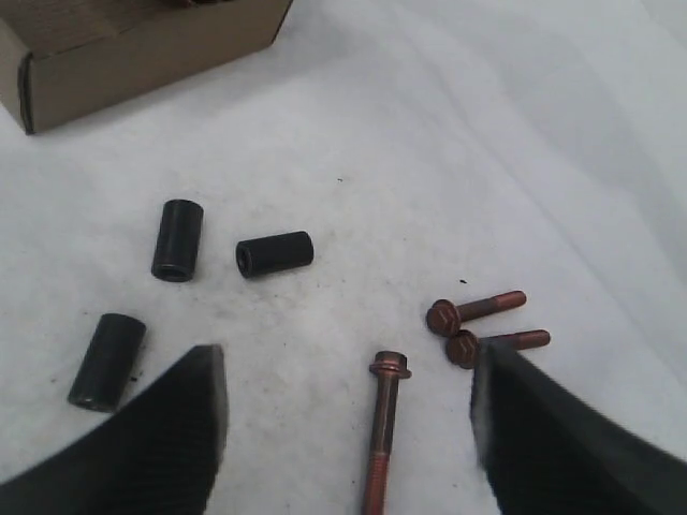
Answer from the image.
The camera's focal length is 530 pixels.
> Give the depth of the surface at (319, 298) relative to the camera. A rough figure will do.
The z-distance from the camera to the surface at (319, 298) is 0.26 metres.
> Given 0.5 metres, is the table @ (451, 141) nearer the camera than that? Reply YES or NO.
YES
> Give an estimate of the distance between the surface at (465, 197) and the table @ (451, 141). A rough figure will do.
A string stretched from the surface at (465, 197) to the table @ (451, 141) would measure 0.04 metres.
